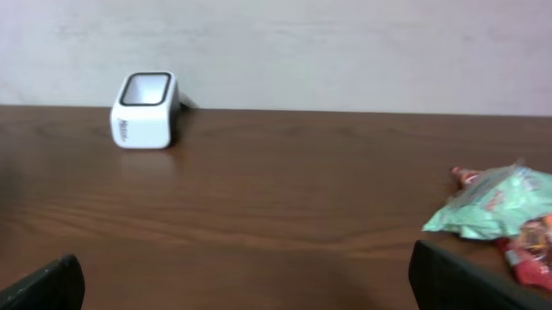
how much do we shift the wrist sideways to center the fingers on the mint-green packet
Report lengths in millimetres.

The left/right gap between the gripper fingers and the mint-green packet measures 262 millimetres right.

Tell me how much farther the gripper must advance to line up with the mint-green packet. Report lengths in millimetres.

The approach depth from the fingertips to the mint-green packet is about 196 millimetres.

